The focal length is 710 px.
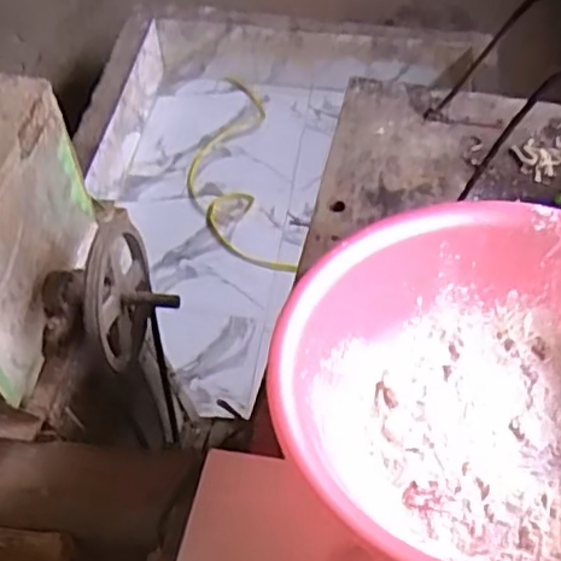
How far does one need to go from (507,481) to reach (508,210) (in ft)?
0.91

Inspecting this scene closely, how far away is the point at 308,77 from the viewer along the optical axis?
7.737 ft

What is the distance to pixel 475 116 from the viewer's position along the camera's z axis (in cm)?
98.8

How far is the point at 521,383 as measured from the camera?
0.70 meters

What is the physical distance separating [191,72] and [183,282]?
2.560 feet

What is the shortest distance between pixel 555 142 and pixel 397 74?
1367mm

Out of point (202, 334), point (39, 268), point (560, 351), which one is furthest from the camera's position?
point (202, 334)

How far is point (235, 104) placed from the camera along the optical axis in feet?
7.72

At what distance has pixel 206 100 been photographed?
7.712 feet

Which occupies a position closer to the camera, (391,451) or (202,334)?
(391,451)

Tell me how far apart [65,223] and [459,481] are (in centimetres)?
67.4

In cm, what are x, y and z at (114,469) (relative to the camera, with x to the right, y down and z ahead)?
(-21.4, 24.7, 90.9)

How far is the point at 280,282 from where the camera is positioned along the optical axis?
1910 mm

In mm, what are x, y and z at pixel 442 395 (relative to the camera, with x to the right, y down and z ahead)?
(164, 116, 695)

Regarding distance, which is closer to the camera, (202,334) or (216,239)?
(202,334)

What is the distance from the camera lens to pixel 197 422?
145.3 cm

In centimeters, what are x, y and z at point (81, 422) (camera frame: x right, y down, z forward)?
(-28.0, 20.5, 101.2)

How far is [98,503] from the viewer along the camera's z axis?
2.933 feet

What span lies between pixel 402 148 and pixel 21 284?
1.677ft

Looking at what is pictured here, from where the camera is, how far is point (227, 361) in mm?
1729

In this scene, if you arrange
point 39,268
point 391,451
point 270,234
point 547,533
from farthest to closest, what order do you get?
1. point 270,234
2. point 39,268
3. point 391,451
4. point 547,533

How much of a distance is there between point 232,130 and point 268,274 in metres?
0.57

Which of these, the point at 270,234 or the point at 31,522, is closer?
the point at 31,522
